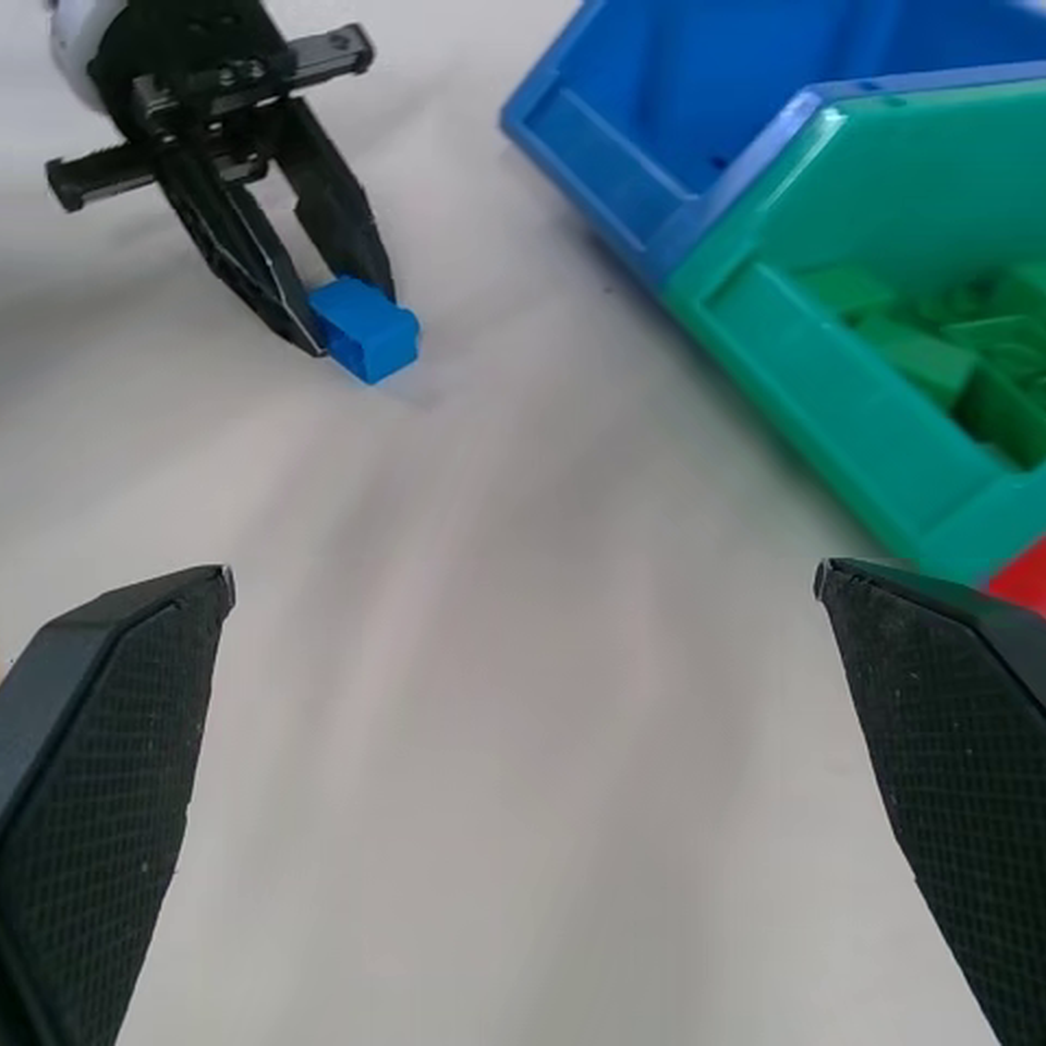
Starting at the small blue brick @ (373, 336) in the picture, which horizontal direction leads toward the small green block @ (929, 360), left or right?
Right
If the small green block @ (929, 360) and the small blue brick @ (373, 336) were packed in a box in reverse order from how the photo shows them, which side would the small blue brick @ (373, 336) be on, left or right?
Right
